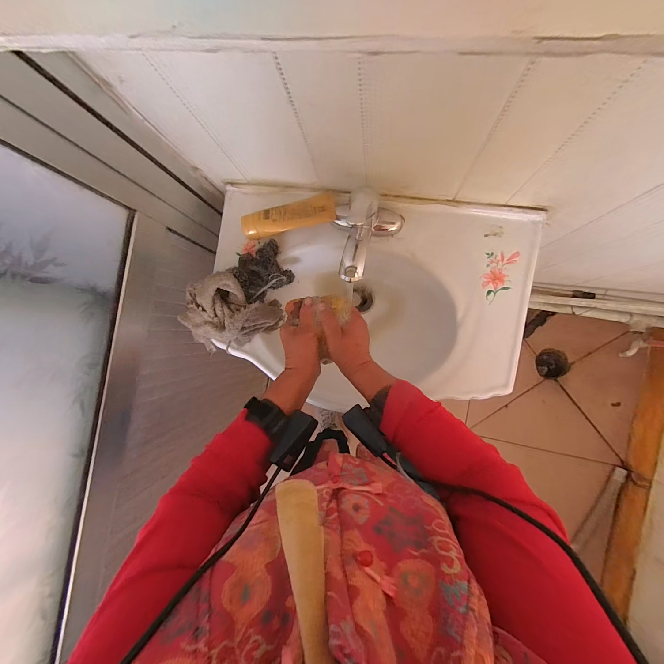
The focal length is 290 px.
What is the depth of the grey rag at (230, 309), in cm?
56.7
